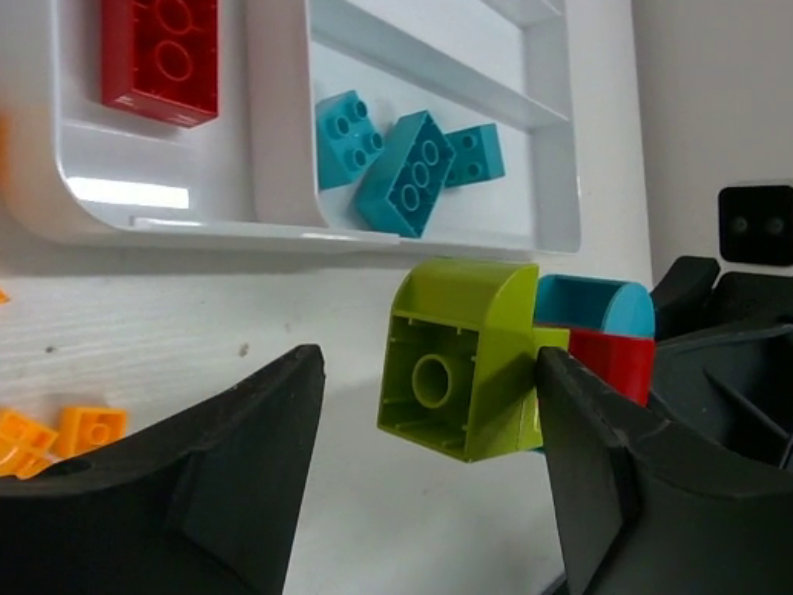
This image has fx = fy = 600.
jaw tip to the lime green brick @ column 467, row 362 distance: 8 mm.
